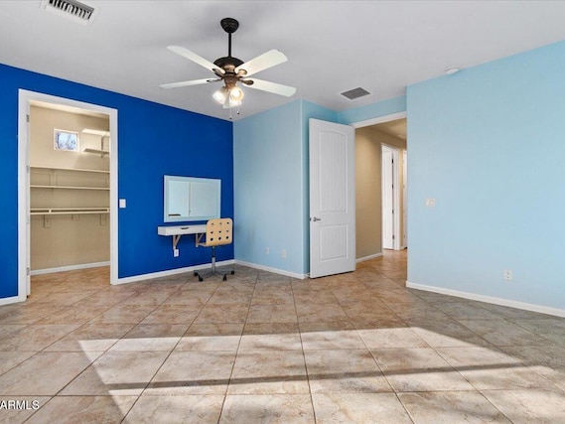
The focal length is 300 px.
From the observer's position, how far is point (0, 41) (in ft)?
9.55

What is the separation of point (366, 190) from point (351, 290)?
8.82 feet

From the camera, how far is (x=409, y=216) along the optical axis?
395cm

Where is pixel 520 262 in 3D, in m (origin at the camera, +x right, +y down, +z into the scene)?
(2.47, 0.53, 3.10)

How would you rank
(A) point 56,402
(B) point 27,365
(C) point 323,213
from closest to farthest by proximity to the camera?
1. (A) point 56,402
2. (B) point 27,365
3. (C) point 323,213

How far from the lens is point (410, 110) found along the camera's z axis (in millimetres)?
3906

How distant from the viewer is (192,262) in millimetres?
5158

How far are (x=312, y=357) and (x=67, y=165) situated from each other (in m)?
5.30

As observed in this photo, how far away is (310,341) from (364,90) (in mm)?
3349

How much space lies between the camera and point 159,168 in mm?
4751

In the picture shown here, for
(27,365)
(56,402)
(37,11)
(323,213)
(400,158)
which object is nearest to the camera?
(56,402)

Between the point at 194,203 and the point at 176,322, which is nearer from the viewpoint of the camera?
the point at 176,322

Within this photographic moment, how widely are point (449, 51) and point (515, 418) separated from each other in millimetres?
3143

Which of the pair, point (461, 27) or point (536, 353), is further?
point (461, 27)

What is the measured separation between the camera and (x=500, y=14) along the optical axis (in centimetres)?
246

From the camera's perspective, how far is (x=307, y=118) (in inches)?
182

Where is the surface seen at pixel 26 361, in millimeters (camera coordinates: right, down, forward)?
(-1787, 1047, 2115)

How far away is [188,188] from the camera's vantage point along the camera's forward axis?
5.07m

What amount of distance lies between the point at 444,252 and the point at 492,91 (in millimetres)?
1872

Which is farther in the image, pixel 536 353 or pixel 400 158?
pixel 400 158

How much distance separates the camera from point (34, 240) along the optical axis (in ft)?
16.1

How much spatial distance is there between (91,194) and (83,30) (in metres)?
3.53

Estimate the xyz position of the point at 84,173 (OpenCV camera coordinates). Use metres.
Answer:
(-3.55, -0.70, 5.44)
